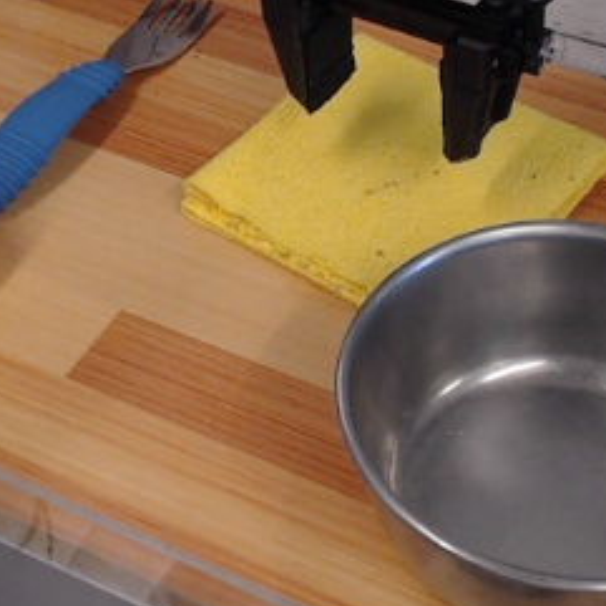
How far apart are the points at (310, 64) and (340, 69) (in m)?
0.021
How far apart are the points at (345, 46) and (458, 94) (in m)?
0.065
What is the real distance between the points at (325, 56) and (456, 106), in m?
0.058
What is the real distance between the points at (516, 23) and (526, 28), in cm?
0.3
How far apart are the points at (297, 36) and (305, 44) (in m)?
0.006
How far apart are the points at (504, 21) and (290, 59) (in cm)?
7.9
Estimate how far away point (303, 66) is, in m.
0.483
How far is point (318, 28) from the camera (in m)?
0.482
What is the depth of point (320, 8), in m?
0.478
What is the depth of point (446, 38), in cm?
43.9
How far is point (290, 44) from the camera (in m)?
0.478
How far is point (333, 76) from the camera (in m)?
0.502
